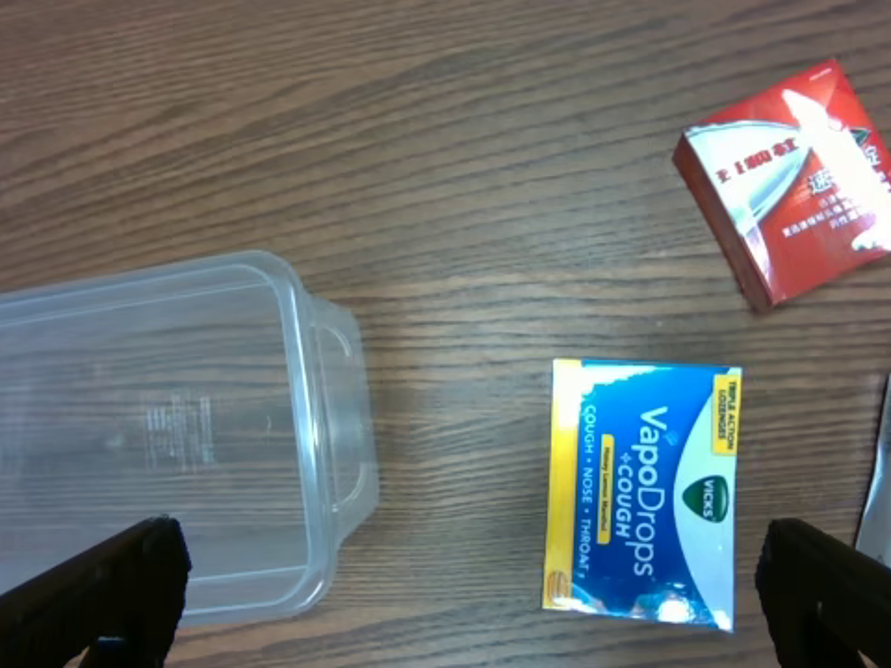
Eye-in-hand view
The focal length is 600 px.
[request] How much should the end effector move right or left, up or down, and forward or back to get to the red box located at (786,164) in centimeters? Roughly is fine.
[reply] right 14 centimetres, up 3 centimetres and forward 20 centimetres
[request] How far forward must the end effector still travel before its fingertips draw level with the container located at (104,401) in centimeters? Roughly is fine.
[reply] 22 centimetres
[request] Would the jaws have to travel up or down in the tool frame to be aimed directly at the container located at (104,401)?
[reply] down
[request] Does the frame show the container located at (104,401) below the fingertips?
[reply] no
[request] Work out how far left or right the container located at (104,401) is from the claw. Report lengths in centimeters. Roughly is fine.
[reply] left 21 centimetres
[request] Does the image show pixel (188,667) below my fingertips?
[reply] yes
